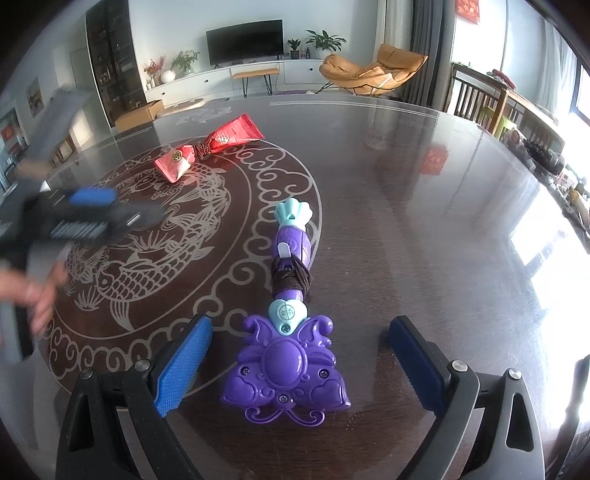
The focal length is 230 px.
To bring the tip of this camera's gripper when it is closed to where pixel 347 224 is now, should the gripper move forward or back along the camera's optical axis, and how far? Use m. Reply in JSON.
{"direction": "forward", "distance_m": 0.040}

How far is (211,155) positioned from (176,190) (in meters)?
0.07

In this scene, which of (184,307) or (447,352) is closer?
(447,352)

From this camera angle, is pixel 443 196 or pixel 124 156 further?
pixel 124 156

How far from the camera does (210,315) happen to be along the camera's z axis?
0.13 metres

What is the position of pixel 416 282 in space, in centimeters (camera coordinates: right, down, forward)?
(7.9, 1.9, 13.8)

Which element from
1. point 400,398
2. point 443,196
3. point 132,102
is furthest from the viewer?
point 132,102

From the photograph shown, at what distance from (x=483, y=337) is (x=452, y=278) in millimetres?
50

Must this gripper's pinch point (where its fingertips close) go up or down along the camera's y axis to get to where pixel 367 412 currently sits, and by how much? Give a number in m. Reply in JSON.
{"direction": "down", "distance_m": 0.044}

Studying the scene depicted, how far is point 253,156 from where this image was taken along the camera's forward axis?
0.24 meters

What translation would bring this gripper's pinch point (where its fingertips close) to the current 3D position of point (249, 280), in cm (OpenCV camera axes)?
(-3.2, -2.0, 1.3)

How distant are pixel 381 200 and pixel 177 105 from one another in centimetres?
296.7

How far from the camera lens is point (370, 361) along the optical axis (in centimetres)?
11.0

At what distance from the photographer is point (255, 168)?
219 mm

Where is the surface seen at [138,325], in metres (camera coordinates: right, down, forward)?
(-0.107, 0.048, 0.120)

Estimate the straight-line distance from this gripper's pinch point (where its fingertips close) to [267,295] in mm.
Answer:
24

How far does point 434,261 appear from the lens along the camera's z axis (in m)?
0.15

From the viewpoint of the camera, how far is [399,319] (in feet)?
0.34

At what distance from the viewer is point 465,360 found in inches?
4.01

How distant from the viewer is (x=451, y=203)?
0.616ft

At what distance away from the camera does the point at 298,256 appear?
128 millimetres

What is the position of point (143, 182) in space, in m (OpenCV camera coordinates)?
(-0.190, -0.089, 0.224)

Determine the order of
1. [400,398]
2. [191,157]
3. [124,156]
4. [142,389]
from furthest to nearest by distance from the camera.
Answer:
[124,156] → [191,157] → [400,398] → [142,389]

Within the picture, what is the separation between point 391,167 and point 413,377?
210 millimetres

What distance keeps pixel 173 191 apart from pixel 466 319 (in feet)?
0.92

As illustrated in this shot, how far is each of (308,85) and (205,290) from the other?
2.73 meters

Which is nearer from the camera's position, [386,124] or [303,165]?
[303,165]
